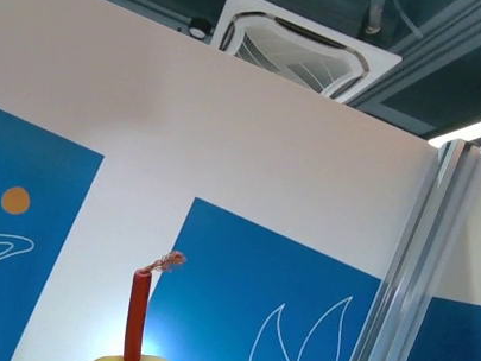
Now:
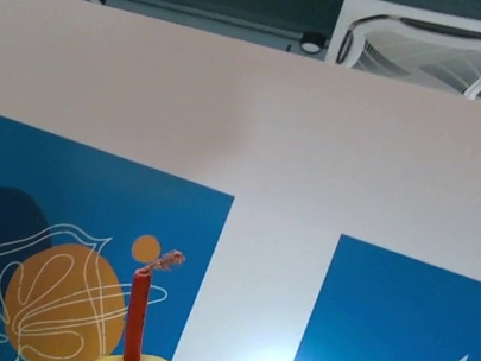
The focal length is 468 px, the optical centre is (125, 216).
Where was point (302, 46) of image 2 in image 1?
[190, 31]
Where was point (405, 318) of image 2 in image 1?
[241, 273]
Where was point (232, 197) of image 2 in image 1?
[101, 156]
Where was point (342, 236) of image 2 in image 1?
[196, 199]
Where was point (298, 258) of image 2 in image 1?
[157, 216]
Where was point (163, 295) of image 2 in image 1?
[30, 245]
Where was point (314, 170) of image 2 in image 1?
[176, 137]
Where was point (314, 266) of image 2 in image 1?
[169, 224]
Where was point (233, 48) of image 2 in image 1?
[113, 13]
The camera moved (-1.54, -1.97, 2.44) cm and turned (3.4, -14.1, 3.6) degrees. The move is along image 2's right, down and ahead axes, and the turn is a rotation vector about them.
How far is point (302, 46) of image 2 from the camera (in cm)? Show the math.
Same point in image 1: (190, 31)
Lens distortion: small
With the camera's turn undone = (190, 31) rotated by (-3.4, 14.1, -3.6) degrees = (299, 44)
Disparity in x = 299 - 302 = -3 px, too small to triangulate
Depth by eye ~ 280.6 cm
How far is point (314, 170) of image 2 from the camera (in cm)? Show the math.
Same point in image 1: (176, 137)
Lens distortion: small
With the camera's turn undone = (176, 137) rotated by (-3.4, 14.1, -3.6) degrees = (293, 155)
Disparity in x = 293 - 314 = -21 px
Pixels from centre = 293 - 125 = 168 px
Depth = (focal length * move right - pixels from centre * move ahead) / disparity = (468 * (-1.54) - 168 * 2.44) / (-21) = (-720.72 - 409.92) / (-21) = -1130.64 / (-21) = 53.8 cm
